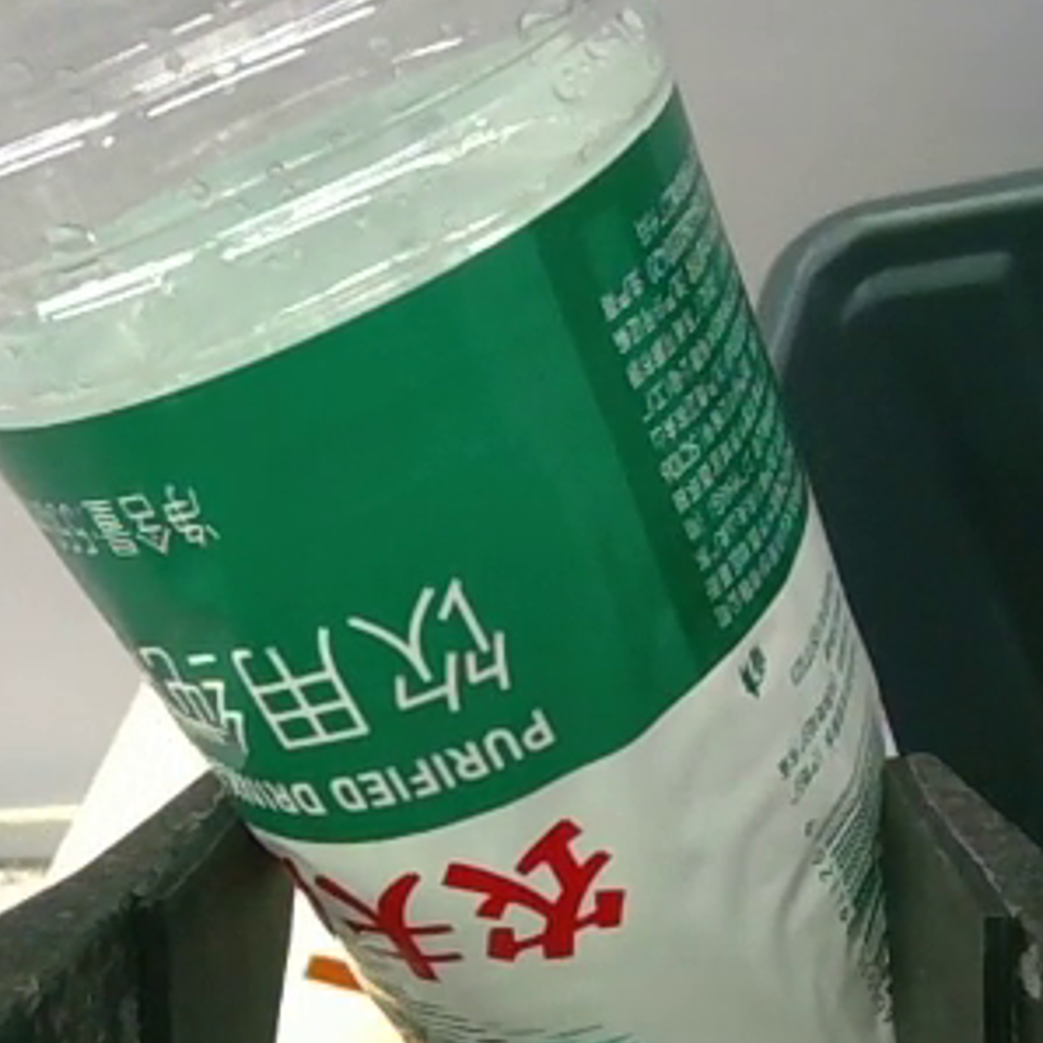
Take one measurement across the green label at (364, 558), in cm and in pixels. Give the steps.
True size ≈ 5.3 cm
Edges: (144, 664), (766, 368)
Apparent size = √((766 − 144)² + (664 − 368)²) = 689 px
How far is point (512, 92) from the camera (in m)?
0.10
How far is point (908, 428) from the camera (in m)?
0.35
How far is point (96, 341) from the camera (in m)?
0.10
